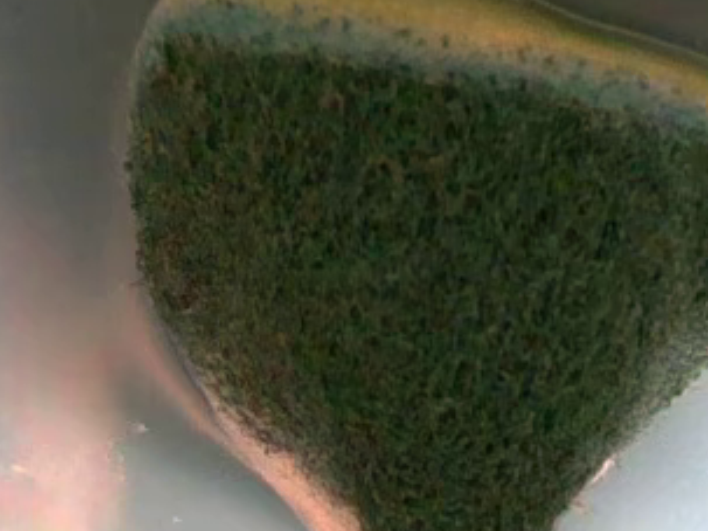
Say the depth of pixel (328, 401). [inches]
3.0in

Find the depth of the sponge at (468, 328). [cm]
7.3cm

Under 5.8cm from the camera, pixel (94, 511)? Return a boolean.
False

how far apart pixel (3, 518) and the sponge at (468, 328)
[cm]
6.9cm

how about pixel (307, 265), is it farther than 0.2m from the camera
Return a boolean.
False

